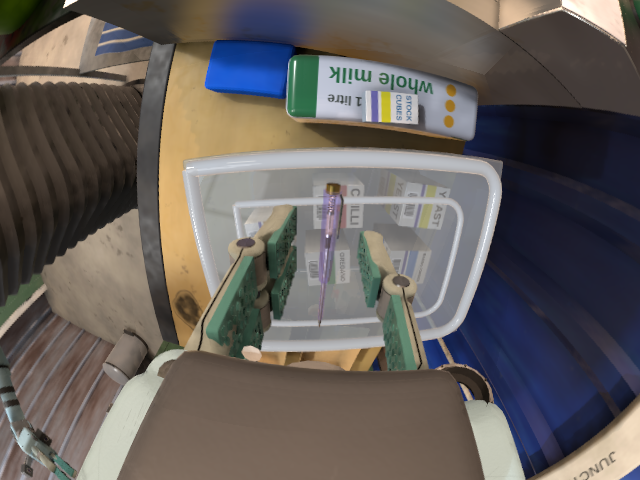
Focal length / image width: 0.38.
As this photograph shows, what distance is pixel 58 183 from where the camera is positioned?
24.5 centimetres

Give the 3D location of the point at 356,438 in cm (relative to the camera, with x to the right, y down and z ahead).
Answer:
(0.3, 1.6, 1.5)

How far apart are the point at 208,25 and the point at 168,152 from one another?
178 mm

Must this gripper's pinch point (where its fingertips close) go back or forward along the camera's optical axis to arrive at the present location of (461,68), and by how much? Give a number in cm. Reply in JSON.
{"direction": "forward", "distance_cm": 2.6}

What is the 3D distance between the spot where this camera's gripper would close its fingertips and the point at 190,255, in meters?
0.293

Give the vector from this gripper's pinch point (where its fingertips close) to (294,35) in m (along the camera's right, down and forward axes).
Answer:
(-0.029, -0.214, 0.051)

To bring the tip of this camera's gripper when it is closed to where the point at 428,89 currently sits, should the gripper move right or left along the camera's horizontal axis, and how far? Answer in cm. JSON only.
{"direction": "right", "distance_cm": 9.3}

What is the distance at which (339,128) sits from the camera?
276 millimetres

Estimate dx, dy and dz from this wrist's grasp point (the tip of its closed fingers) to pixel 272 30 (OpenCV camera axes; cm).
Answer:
(-5.0, -21.5, 4.2)

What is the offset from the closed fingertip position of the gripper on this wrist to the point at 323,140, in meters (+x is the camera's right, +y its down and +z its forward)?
(0.001, -0.131, 0.149)

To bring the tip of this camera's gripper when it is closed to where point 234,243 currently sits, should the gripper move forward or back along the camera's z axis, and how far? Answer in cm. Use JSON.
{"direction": "back", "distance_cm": 4.0}

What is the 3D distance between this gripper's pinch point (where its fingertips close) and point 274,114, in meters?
0.217

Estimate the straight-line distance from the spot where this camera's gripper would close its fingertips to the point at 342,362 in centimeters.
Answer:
39.3

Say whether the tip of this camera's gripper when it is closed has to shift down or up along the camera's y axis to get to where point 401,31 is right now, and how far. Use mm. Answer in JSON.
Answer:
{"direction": "up", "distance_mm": 170}

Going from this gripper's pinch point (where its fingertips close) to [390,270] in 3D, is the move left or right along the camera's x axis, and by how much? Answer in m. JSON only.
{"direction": "right", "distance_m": 0.028}

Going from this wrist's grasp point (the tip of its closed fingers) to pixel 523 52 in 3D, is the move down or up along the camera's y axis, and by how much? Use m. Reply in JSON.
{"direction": "up", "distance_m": 0.132}

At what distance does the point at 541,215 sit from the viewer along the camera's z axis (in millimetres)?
239

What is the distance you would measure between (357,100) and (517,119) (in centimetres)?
32.8

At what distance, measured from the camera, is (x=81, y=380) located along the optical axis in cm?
102.8

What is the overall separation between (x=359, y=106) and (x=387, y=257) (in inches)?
5.39
